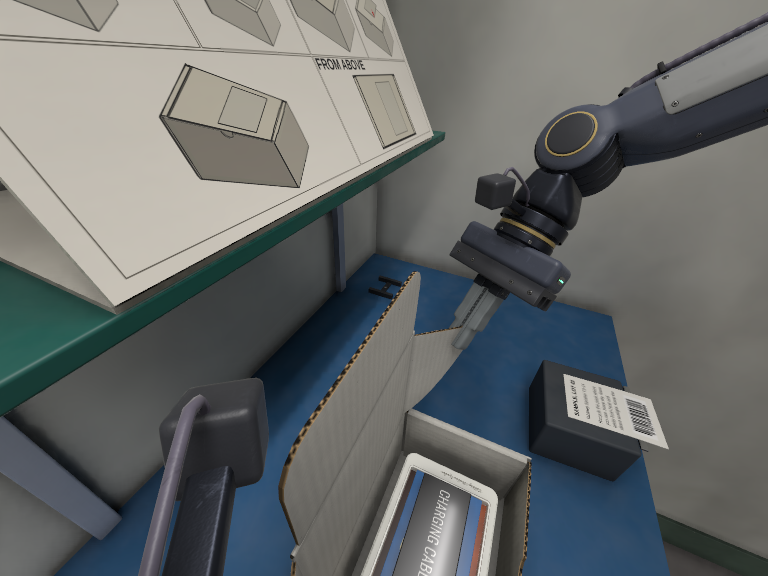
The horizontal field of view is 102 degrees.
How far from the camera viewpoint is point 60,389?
0.289 m

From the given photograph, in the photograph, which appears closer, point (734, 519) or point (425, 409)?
point (425, 409)

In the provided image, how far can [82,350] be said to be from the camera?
11.6cm

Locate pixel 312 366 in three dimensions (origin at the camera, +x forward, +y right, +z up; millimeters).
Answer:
(558, -127, -140)

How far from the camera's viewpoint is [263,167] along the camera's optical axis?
189mm

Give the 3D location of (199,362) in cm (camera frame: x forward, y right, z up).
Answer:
(43.0, -25.3, -10.2)

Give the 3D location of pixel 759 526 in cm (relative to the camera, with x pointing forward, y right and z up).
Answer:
(86.6, 103.9, -66.0)

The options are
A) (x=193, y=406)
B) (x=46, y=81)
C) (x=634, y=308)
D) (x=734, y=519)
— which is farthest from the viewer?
(x=734, y=519)

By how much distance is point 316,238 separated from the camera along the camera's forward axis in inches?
24.08

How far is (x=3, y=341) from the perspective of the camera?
111mm

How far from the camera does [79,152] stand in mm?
120

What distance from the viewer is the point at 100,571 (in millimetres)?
329

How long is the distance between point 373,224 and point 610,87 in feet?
1.795

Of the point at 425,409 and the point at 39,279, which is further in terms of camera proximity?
the point at 425,409

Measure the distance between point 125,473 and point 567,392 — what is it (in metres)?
0.579

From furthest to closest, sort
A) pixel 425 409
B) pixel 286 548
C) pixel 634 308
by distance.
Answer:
pixel 634 308 → pixel 425 409 → pixel 286 548

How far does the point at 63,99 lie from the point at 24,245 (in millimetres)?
88

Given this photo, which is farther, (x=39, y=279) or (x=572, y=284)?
(x=572, y=284)

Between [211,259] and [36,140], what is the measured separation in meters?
0.070

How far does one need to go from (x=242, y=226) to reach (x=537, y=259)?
0.845ft

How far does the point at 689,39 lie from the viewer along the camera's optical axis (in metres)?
0.468

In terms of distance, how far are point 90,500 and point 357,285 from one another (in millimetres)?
549

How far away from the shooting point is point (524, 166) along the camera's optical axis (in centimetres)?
64.5
